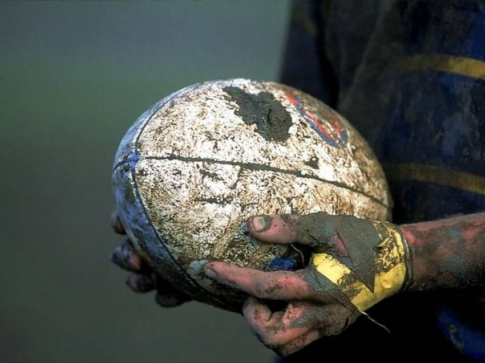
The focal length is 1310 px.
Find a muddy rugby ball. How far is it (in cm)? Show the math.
Location: (235, 176)
Endpoints: (117, 208), (363, 142)
Size in pixels = √((363 - 117)² + (208 - 142)²) = 255 px
Actual size ≈ 22.6 cm
Depth = focal length × actual size / size in pixels = 1310 × 22.6 / 255 = 116.1 cm
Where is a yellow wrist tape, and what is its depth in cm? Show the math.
Location: (383, 269)
Endpoints: (335, 285), (407, 251)
Size in pixels = √((407 - 335)² + (285 - 251)²) = 80 px
Actual size ≈ 6.9 cm
Depth = focal length × actual size / size in pixels = 1310 × 6.9 / 80 = 113.0 cm
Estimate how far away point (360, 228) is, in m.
1.125
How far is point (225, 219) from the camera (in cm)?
113.3
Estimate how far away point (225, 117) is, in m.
1.163
